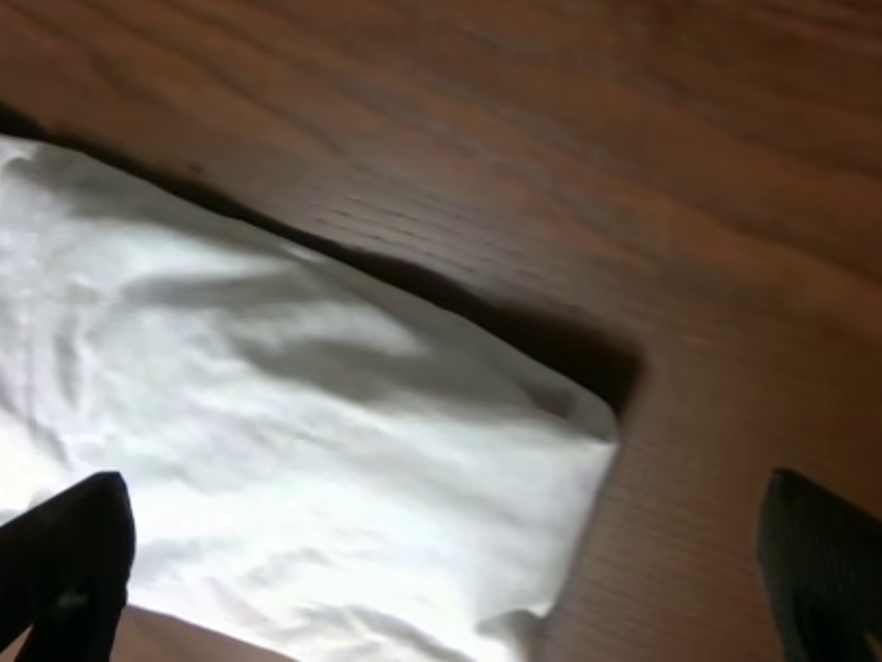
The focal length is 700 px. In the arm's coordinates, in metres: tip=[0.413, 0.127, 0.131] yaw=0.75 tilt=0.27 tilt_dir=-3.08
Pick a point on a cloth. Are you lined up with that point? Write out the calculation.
Cloth: pixel (357, 455)
Spot straight below the gripper: (533, 275)
Gap right in the image: about -0.056 m
Gap up in the image: about -0.061 m
Image right, in the arm's axes = (cos(yaw), sin(yaw)) = (cos(0.75), sin(0.75)) = (0.732, 0.682)
Image up, in the arm's axes = (-sin(yaw), cos(yaw)) = (-0.682, 0.732)
Move = gap right * image right + gap up * image up = -0.056 * (0.732, 0.682) + (-0.061) * (-0.682, 0.732) = (0.001, -0.083) m
New position = tip + move = (0.413, 0.127) + (0.001, -0.083) = (0.414, 0.044) m
Length of the move = sqrt(0.001^2 + (-0.083)^2) = 0.083 m
Lined up (within 0.02 m)? 0.083 >= 0.02, so no
